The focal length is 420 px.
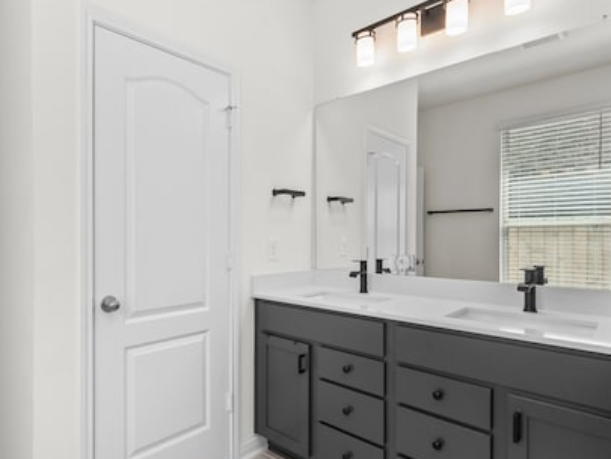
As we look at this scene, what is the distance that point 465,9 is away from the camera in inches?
83.4

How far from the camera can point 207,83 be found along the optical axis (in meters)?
2.04

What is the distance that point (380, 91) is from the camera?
246 cm

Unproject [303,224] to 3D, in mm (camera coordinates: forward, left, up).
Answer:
(2632, 26, 31)

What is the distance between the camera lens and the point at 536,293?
1.97m

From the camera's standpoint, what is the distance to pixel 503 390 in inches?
60.1

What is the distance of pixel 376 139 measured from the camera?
249 cm

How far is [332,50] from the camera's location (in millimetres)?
2656

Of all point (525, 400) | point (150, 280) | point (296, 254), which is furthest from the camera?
point (296, 254)

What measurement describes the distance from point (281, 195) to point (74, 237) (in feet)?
4.06

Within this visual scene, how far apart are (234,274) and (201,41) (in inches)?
46.2

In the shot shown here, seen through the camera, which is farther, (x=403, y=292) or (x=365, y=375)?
(x=403, y=292)

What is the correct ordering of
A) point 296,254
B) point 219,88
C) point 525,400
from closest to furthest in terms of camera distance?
point 525,400 → point 219,88 → point 296,254

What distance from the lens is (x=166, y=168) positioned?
1824 mm

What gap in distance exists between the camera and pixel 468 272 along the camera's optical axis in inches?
85.1

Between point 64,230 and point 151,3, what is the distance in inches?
42.5

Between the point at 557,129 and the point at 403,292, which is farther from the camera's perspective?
the point at 403,292

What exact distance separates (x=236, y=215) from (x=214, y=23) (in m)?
0.98

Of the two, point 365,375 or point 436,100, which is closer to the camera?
point 365,375

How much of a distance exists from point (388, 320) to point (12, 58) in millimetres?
1865

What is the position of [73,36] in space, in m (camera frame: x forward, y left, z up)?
(1.50, 0.89, 0.74)

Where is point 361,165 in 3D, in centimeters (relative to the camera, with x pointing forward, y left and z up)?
(255, -31, 38)

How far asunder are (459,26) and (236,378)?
205cm
